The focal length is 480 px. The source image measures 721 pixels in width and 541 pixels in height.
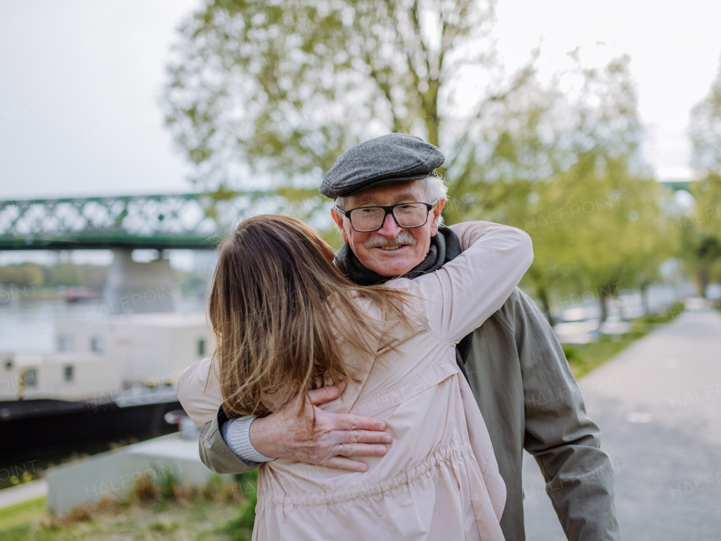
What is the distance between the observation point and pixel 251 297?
1.30 meters

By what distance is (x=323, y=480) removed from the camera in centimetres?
124

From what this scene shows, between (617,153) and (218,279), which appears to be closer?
(218,279)

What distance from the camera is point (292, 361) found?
122cm

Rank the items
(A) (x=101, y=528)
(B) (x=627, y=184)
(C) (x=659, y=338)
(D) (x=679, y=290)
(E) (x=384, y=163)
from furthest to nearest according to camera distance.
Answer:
1. (D) (x=679, y=290)
2. (C) (x=659, y=338)
3. (B) (x=627, y=184)
4. (A) (x=101, y=528)
5. (E) (x=384, y=163)

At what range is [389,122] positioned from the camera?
6094mm

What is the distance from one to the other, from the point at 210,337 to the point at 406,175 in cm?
87

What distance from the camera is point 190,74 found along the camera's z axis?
6.50m

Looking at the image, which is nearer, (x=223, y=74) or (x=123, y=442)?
(x=223, y=74)

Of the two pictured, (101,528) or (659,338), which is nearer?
(101,528)

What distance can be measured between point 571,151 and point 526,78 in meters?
1.90

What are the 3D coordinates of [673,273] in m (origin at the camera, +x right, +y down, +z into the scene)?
(38.96, 0.39, 59.15)

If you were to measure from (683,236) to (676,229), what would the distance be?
2143 cm

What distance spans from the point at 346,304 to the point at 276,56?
5.49 meters

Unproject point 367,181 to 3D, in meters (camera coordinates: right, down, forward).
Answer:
(0.02, -0.25, 1.37)

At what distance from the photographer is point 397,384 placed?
127cm

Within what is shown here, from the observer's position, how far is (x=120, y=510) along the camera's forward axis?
5.63 m

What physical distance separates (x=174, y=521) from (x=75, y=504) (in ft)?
6.79

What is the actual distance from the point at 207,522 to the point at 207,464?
13.3 ft

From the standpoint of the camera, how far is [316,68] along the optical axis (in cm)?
592

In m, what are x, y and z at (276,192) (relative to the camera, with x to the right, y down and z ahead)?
(-1.10, -1.03, 6.41)

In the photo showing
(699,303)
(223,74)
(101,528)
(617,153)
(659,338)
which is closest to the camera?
(101,528)

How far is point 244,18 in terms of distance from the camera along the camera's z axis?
19.5 feet
